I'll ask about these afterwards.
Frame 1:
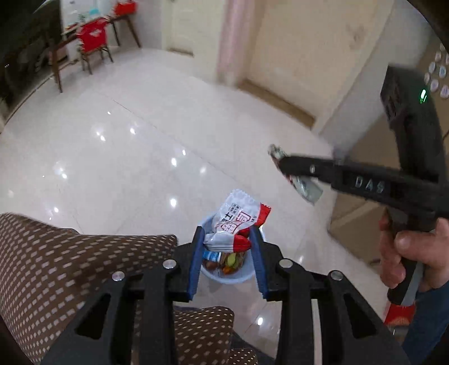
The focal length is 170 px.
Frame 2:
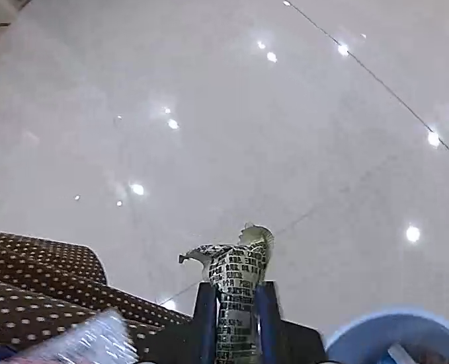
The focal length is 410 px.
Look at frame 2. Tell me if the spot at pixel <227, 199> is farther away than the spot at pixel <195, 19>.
Nope
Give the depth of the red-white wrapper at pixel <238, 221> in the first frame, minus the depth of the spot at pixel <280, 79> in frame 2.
-1090 millimeters
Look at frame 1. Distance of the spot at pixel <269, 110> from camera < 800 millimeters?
Nope
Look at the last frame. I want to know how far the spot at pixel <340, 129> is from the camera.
1019 millimeters
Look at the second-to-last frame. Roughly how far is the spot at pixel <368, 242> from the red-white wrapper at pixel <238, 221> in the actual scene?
1025 millimeters
